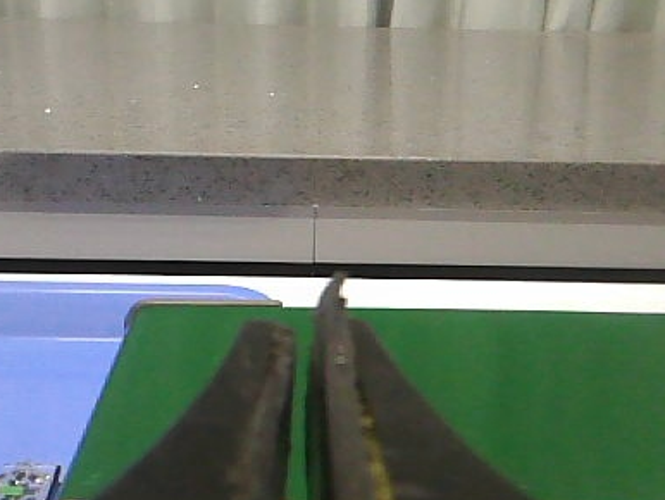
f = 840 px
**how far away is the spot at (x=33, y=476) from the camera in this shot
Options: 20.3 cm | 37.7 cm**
37.7 cm

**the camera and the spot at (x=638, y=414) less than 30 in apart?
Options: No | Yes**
Yes

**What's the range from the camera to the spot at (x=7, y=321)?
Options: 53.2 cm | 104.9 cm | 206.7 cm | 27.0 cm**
53.2 cm

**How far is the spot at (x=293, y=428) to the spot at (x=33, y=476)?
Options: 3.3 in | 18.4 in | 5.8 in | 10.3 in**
5.8 in

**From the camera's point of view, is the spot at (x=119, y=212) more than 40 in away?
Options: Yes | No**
No

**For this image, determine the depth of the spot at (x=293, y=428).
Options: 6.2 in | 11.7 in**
11.7 in

